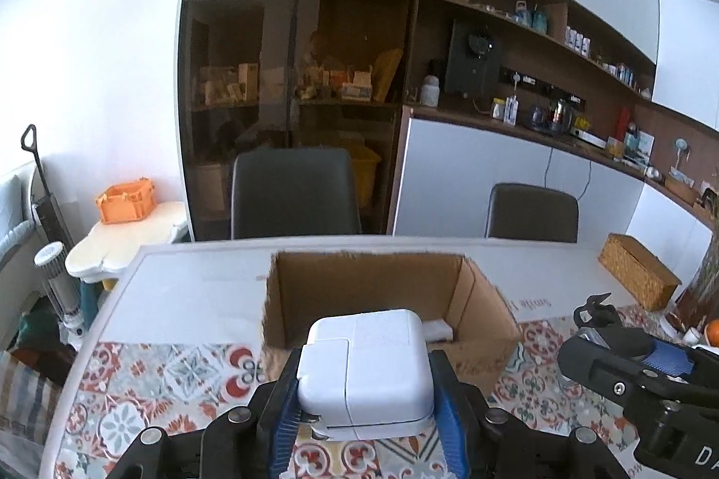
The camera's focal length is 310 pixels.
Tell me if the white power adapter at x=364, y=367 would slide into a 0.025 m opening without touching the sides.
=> No.
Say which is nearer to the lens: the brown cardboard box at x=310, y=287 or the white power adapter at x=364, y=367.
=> The white power adapter is closest.
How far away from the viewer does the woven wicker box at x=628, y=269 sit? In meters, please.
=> 0.631 m from the camera.
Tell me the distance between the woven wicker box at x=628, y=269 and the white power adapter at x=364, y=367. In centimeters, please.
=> Looks like 89.9 cm.
